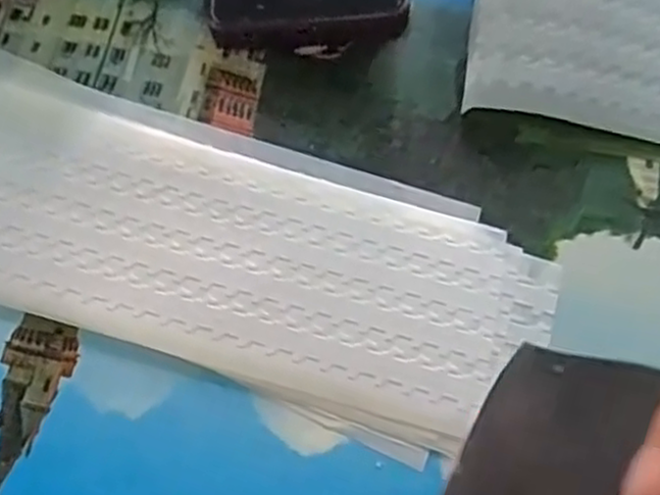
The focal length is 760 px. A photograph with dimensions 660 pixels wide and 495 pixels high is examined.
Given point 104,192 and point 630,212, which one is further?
point 630,212

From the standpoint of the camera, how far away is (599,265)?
286 mm

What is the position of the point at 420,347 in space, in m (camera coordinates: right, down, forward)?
(0.029, 0.033, 0.255)

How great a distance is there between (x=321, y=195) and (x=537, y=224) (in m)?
0.080

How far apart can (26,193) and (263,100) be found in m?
0.099

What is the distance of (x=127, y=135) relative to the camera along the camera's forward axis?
0.278 meters

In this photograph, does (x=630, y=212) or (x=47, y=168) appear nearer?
(x=47, y=168)

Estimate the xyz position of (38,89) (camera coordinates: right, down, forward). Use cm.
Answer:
(-11.1, -6.0, 28.2)

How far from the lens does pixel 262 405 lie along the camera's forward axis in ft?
0.782

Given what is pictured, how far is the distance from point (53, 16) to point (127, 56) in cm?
3.7

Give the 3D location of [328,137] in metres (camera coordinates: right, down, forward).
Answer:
(-0.002, -0.042, 0.297)

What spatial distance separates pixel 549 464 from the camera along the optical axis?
0.557ft

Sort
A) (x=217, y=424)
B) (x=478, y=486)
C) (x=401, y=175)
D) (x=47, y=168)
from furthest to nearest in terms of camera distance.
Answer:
(x=401, y=175)
(x=47, y=168)
(x=217, y=424)
(x=478, y=486)

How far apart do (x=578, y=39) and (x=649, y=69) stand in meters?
0.032

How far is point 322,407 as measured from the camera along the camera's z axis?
24.0cm

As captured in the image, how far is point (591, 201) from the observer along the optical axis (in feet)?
0.987

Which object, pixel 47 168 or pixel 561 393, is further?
pixel 47 168

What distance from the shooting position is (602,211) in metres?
0.299

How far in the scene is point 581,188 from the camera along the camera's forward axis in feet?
0.994

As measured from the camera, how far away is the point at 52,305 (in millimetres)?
241

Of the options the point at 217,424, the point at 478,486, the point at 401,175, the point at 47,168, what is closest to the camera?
the point at 478,486

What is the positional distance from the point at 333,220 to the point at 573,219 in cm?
9.1

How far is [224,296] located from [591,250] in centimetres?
13.4
